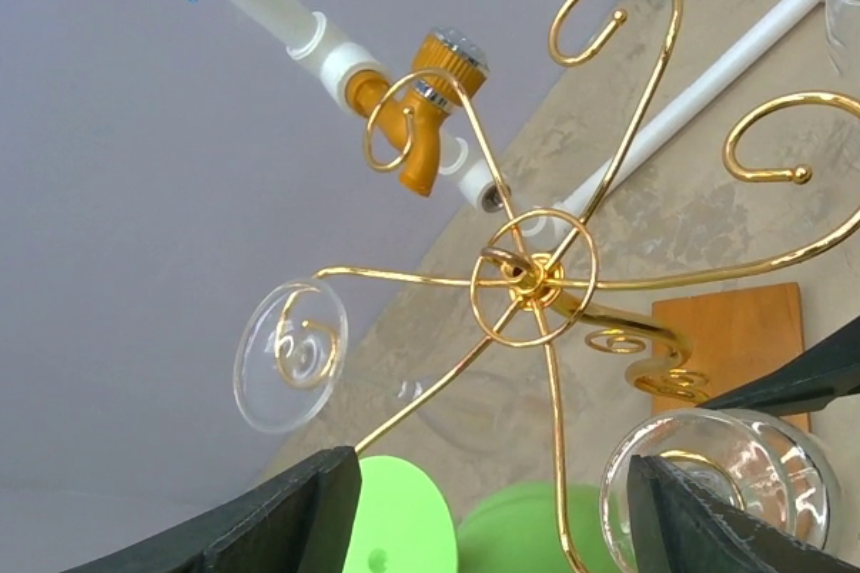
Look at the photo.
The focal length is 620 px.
Prompt: Gripper needs clearance from the gold rack at [536, 284]. Right or left?
Response: left

Prompt: Hey, can you tell me whether the gripper is to the left of the small knob at [448, 50]?
Response: Nope.

Prompt: Is the gold rack at [536, 284] down or up from the small knob at [448, 50], going by the image?
Response: down

